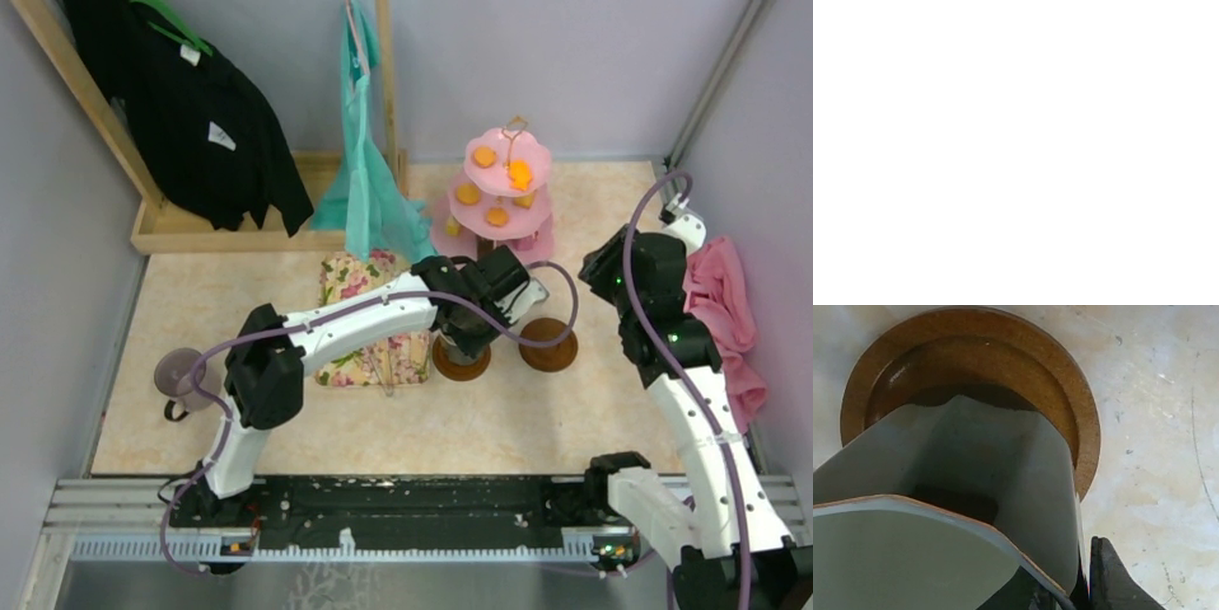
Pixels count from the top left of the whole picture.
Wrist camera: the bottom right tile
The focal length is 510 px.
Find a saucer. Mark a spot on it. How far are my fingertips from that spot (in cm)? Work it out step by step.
Where the fingertips would meet: at (1074, 551), depth: about 14.9 cm
Saucer: at (1038, 367), depth: about 20.4 cm
Ahead = object depth - fingertip depth = 20.4 - 14.9 = 5.5 cm
Right of the fingertips: about -1.4 cm
Down from the fingertips: about -6.6 cm
Total distance = sqrt(ahead^2 + right^2 + down^2) = sqrt(5.5^2 + (-1.4)^2 + (-6.6)^2) = 8.7 cm
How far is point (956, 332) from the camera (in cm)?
19.7
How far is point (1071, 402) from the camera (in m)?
0.209
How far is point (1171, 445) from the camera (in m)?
0.230
